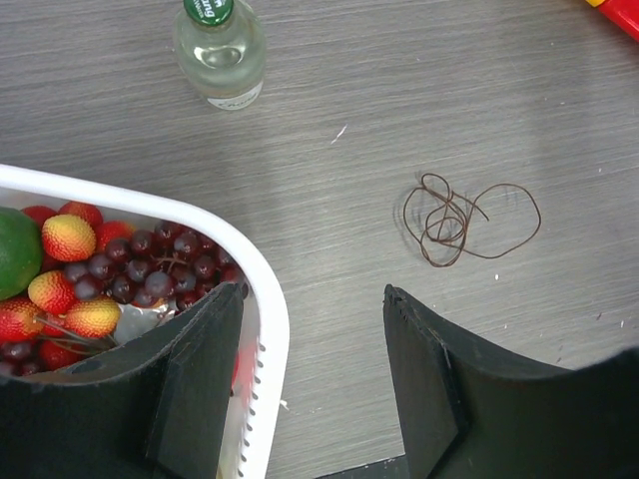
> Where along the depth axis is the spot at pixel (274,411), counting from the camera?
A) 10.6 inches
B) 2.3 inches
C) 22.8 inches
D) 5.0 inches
A
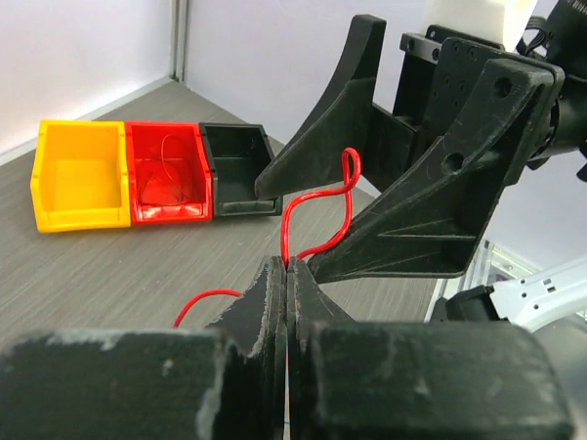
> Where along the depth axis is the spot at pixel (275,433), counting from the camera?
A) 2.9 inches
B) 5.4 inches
A
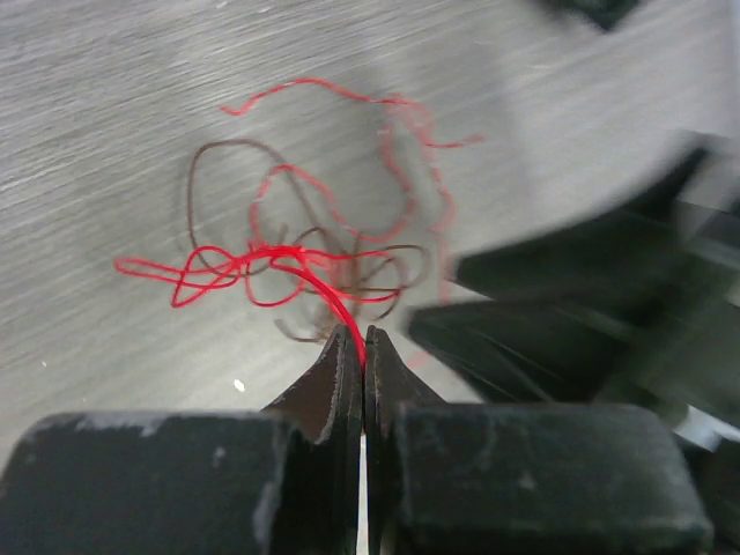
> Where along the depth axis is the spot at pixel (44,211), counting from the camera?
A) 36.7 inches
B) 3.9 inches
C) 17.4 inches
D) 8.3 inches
D
